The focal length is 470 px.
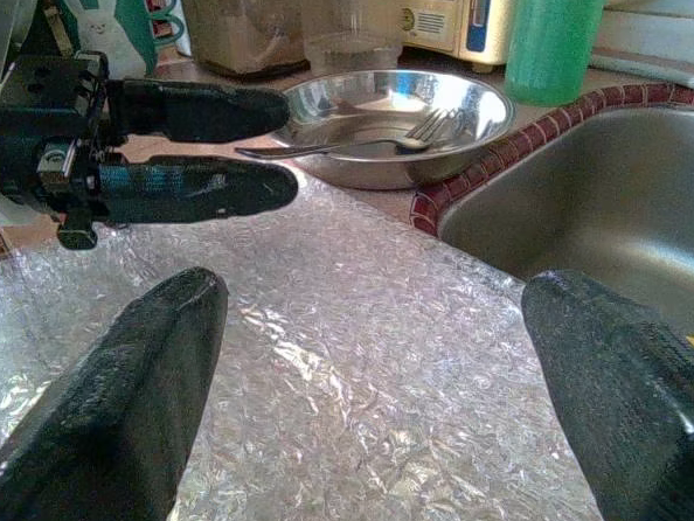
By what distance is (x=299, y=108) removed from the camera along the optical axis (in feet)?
1.13

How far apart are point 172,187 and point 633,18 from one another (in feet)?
1.61

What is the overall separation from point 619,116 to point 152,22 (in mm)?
451

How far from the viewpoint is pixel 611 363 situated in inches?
2.79

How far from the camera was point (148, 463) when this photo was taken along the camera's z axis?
64 millimetres

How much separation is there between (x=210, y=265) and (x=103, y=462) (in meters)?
0.16

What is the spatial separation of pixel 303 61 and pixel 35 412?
462 mm

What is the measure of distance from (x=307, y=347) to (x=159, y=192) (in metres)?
0.08

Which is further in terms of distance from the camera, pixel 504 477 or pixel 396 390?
pixel 396 390

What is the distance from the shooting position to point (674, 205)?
1.358 feet

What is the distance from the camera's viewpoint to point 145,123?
0.713ft

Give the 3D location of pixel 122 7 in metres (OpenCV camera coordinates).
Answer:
(-0.212, -0.238, 0.437)

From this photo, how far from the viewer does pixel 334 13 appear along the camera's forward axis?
1.472 feet

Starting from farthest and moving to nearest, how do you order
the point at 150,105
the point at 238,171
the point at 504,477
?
the point at 150,105 → the point at 238,171 → the point at 504,477

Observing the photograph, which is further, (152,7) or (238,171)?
(152,7)

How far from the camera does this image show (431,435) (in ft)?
0.44

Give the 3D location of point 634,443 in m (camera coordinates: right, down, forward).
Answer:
(0.040, 0.026, 0.066)

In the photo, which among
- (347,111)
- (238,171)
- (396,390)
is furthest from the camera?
(347,111)

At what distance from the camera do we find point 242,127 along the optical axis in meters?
0.23

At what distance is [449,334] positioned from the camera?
0.543 ft

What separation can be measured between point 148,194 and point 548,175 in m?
0.31

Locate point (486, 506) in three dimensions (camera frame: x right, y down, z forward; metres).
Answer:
(0.035, 0.062, 0.118)

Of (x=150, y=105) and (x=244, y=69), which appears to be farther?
(x=244, y=69)
